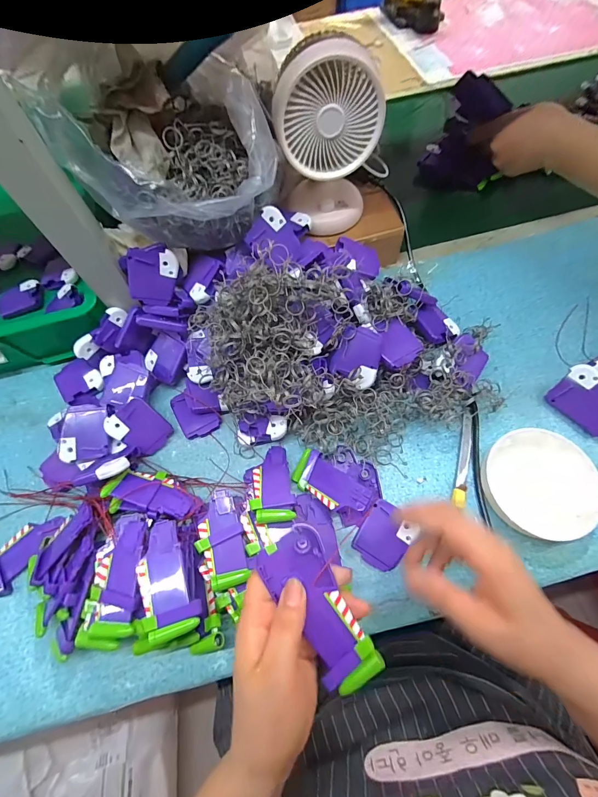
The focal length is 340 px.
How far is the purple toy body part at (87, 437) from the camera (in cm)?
38.5
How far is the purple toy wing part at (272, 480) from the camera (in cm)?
36.1
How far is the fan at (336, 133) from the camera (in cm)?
38.0
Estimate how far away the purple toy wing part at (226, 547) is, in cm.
32.9
